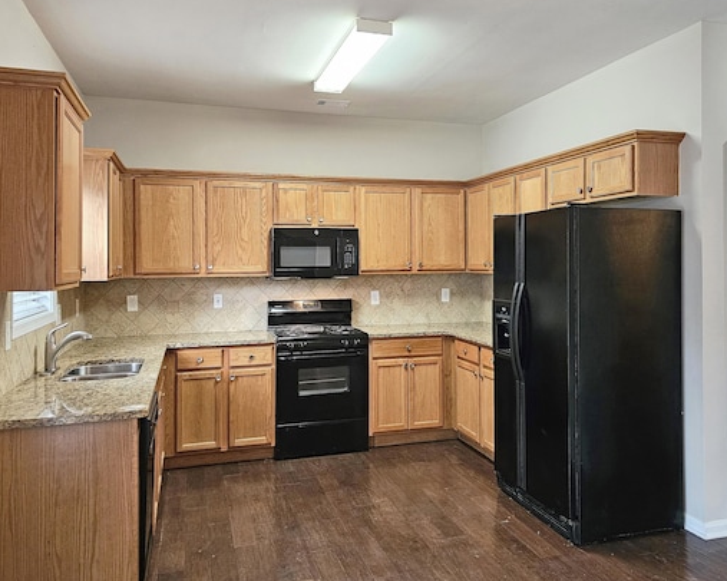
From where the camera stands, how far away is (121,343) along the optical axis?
4.54m

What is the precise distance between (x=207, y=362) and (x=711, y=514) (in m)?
3.32

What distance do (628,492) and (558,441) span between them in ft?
1.46

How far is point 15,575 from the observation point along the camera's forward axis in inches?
90.6

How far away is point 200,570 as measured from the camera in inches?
117

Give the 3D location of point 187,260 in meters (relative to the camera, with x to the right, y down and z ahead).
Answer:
(-1.37, -0.24, 4.72)

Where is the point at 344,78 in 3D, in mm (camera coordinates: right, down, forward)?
(-119, -1380, 3853)

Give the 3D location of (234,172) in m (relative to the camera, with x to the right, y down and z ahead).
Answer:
(-1.04, -0.96, 4.89)

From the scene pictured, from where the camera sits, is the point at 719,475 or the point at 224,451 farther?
the point at 224,451

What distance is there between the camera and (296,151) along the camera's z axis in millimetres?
5168

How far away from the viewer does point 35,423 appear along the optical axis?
232cm

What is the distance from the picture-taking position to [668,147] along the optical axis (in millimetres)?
3208

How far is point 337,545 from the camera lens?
10.5ft

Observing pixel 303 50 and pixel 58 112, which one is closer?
pixel 58 112

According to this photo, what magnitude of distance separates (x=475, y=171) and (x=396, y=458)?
273 centimetres

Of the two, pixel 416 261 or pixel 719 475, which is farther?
pixel 416 261

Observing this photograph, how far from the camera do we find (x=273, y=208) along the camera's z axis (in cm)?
489

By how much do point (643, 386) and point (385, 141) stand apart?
3.16 m

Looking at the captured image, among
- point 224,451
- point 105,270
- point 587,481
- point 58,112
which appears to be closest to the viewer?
point 58,112

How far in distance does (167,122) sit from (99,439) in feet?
10.4

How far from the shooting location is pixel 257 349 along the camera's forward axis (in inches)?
180

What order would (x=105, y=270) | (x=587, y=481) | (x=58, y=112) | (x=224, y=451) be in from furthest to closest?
1. (x=224, y=451)
2. (x=105, y=270)
3. (x=587, y=481)
4. (x=58, y=112)

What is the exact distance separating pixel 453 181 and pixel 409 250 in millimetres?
774
